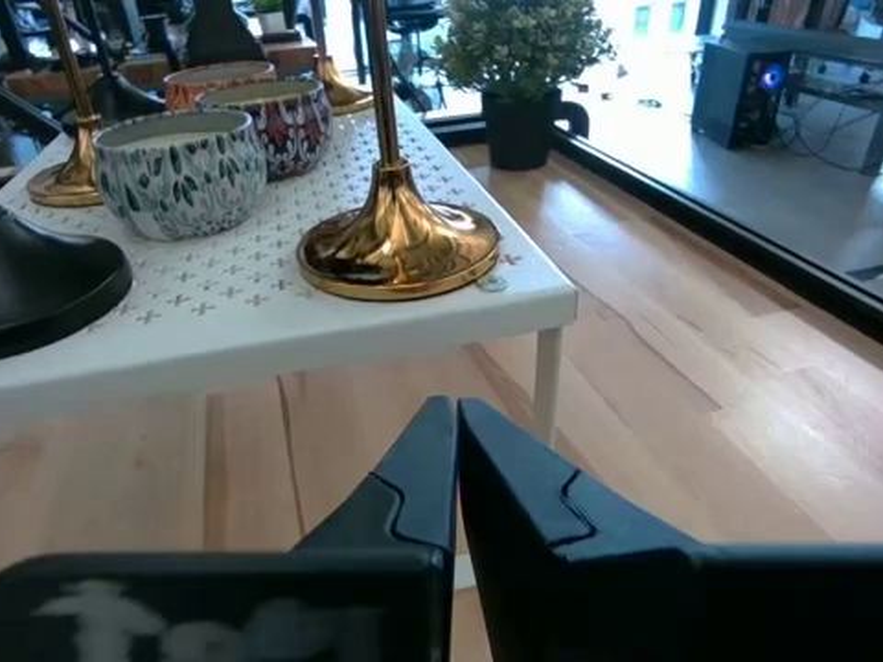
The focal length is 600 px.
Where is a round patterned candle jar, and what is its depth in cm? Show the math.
Position in the image: (181, 159)
Opposite edges: (99, 187), (266, 161)
Apparent size = √((266 - 99)² + (187 - 161)²) = 169 px
Real size ≈ 5.7 cm
Distance from the camera = focal length × real size / apparent size = 600 × 5.7 / 169 = 20.2 cm
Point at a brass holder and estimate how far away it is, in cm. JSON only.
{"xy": [401, 249], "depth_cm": 17.5}
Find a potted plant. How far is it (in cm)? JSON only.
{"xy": [519, 45], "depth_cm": 55.6}
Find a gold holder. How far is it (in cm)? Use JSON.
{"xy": [63, 186], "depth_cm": 25.9}
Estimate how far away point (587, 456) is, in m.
0.305
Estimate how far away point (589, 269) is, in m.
0.470
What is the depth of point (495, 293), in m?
0.172
